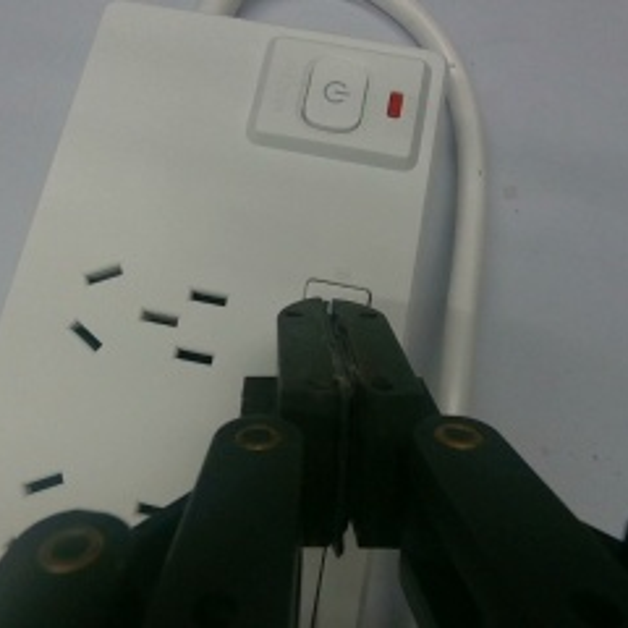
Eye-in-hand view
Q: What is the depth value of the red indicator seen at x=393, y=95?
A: Close to 12.7 cm.
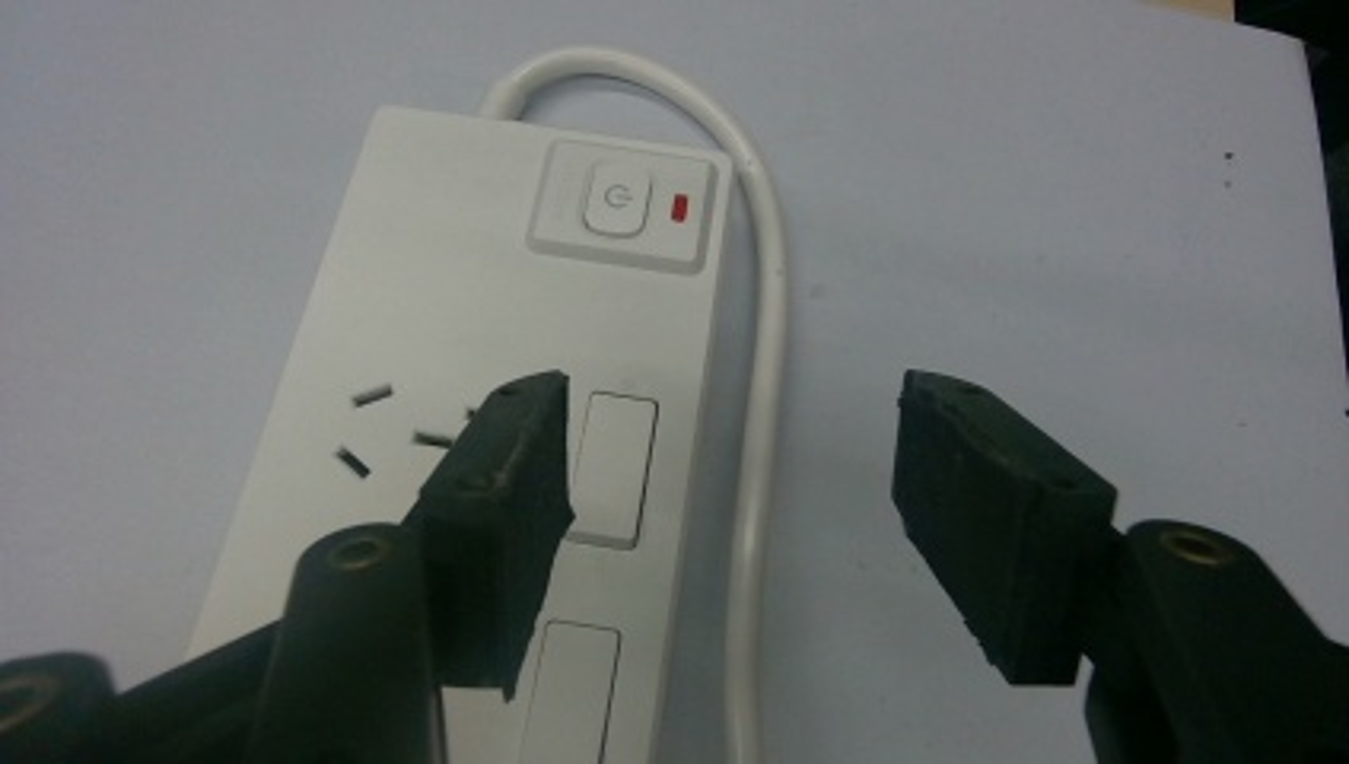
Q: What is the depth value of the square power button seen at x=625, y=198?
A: Close to 14.9 cm.
